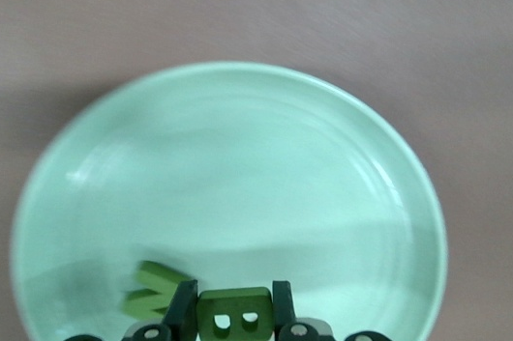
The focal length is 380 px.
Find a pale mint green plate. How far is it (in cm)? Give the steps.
Location: (240, 175)
Endpoints: (20, 205), (440, 209)
Size in the image = √((440 − 20)² + (209 − 205)²) = 420 px
Actual size ≈ 18.3 cm
Distance = focal length × actual size / size in the image = 380 × 18.3 / 420 = 16.6 cm
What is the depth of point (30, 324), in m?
0.174
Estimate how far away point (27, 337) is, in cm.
20.3
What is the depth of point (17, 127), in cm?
17.7
